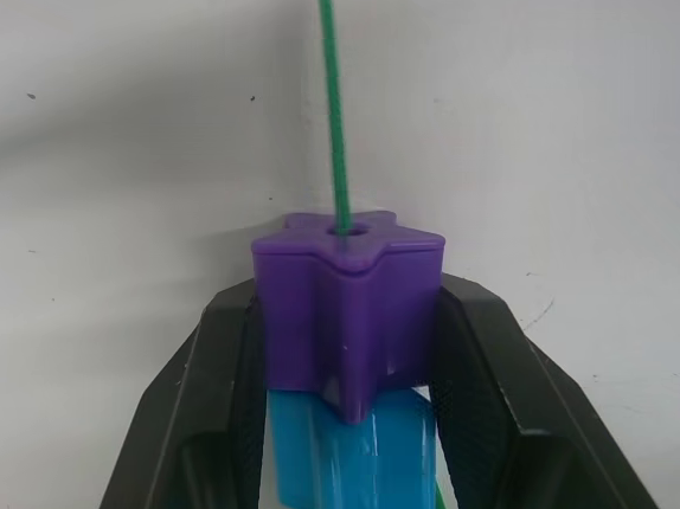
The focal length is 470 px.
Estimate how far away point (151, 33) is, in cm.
9.7
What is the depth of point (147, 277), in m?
0.116
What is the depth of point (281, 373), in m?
0.087
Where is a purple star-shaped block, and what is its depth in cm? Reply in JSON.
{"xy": [348, 319], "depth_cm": 7.4}
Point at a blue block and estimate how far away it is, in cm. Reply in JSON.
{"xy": [353, 465], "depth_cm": 8.6}
